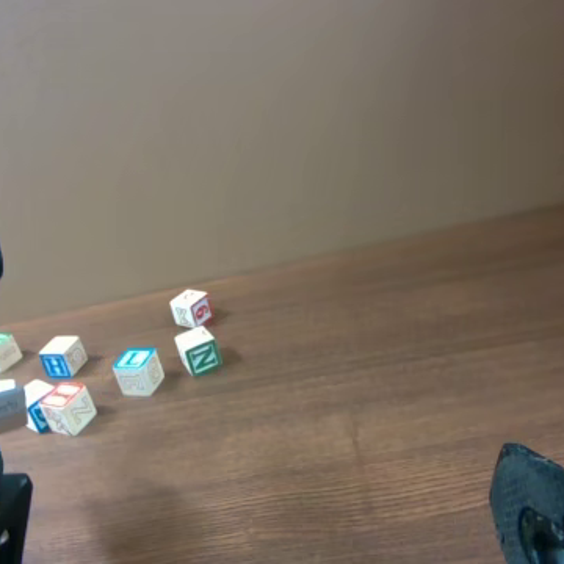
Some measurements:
Camera distance of the pale wooden cube at (191, 304)? Say it as you would aloud.
Answer: Fifty-two centimetres
How much reach is still needed along the approach axis to get level with the airplane cube at (138, 373)? Say it as you would aloud.
Answer: Twenty-nine centimetres
